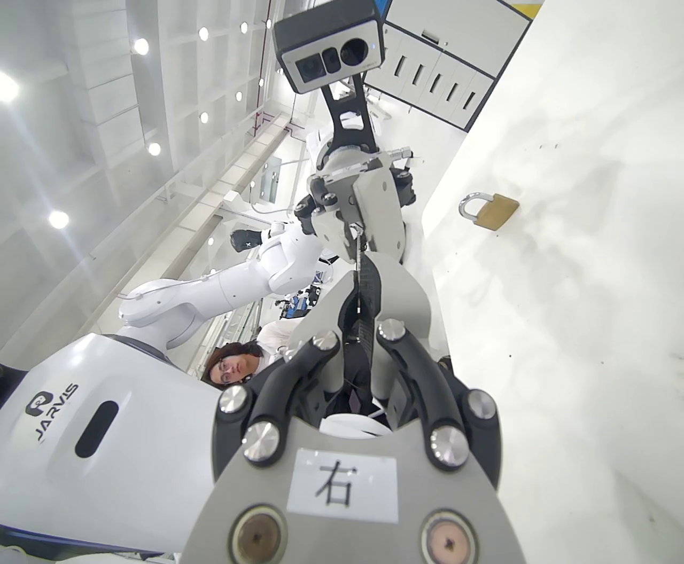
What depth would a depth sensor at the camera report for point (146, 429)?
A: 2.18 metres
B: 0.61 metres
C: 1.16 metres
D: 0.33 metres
D
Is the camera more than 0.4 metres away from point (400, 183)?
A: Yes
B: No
B
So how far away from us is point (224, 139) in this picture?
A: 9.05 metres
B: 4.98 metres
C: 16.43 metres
B
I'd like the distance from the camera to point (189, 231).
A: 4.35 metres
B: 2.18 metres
A
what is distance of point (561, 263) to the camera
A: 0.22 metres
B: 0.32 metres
A
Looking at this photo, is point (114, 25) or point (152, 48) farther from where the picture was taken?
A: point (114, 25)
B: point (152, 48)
B
